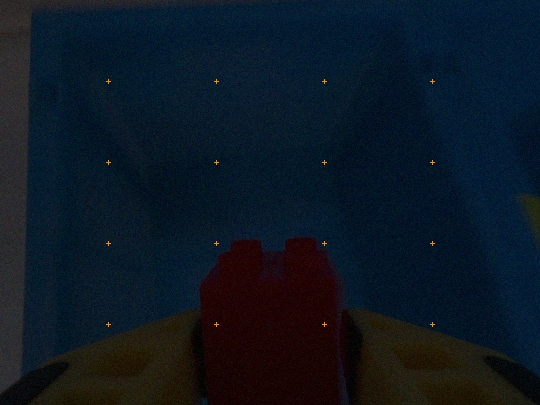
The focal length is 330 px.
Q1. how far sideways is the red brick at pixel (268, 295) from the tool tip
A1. Left 0.2 centimeters.

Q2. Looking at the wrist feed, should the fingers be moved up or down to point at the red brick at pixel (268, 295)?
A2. Up.

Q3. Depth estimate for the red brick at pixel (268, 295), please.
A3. Roughly 6.7 centimeters.

